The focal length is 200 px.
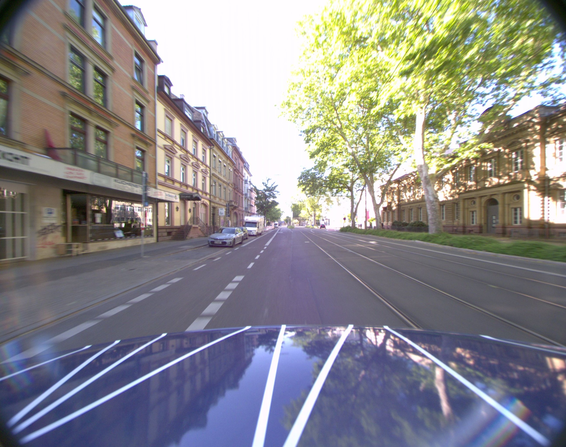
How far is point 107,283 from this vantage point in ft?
19.2

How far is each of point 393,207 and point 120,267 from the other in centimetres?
4502

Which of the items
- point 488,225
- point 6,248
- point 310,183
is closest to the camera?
point 6,248

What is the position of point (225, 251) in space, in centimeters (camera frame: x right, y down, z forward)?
(-394, 169, 1323)

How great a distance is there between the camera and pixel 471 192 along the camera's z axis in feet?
75.9

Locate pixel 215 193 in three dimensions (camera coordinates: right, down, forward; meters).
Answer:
(-9.88, -4.70, 28.78)

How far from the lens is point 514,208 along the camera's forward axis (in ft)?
64.0

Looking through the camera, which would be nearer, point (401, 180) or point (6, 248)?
point (6, 248)

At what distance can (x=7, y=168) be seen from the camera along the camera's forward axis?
6.07 m

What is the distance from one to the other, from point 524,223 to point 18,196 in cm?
3384

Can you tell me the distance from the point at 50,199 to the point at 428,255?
17.8 m

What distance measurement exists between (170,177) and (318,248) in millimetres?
14690

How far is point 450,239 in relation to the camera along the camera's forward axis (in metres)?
14.3

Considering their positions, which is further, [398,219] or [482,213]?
[398,219]

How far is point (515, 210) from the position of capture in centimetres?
1936

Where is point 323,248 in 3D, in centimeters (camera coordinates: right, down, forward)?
(258, 149, 1319)

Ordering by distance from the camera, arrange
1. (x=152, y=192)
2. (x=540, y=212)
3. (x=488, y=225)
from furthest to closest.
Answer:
(x=488, y=225) > (x=540, y=212) > (x=152, y=192)

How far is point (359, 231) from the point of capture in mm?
30381

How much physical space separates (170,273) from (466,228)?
3116 centimetres

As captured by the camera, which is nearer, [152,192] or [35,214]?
[35,214]

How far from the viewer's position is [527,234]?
1757cm

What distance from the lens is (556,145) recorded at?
16505 mm

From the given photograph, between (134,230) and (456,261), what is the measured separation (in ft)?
64.1
